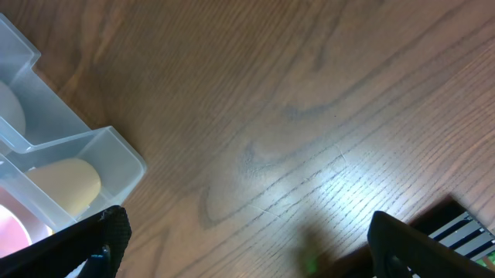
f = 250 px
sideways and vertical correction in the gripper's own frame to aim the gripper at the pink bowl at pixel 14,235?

left: 190mm, down: 87mm

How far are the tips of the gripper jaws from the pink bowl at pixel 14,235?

223mm

